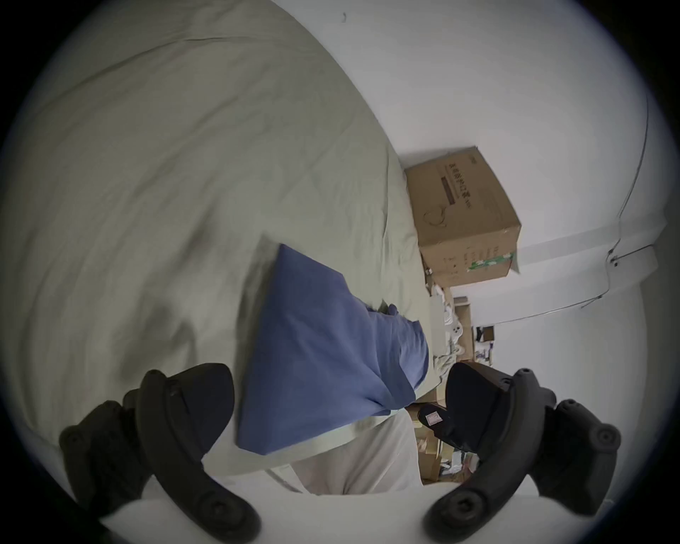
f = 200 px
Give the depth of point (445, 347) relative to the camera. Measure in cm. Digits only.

77.8

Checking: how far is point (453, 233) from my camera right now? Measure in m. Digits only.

0.791

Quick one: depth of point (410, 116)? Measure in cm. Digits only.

80.0

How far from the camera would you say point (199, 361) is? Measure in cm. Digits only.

10.3

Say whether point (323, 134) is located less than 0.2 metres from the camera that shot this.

no

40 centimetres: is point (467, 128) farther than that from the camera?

yes

